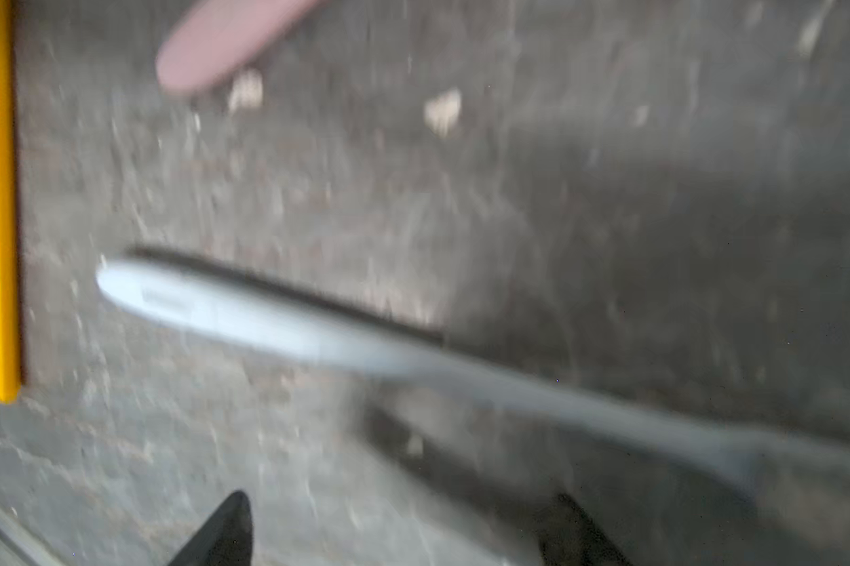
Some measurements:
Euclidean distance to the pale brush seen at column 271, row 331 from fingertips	53 mm
